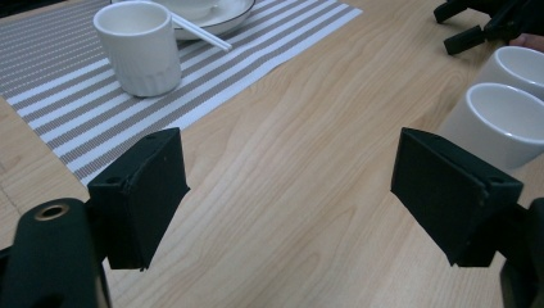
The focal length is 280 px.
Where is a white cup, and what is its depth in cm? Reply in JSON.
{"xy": [132, 22], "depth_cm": 26.8}
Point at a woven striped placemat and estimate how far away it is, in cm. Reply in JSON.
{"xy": [87, 118], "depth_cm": 25.5}
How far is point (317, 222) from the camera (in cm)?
20.7
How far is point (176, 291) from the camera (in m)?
0.171
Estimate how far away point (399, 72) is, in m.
0.339
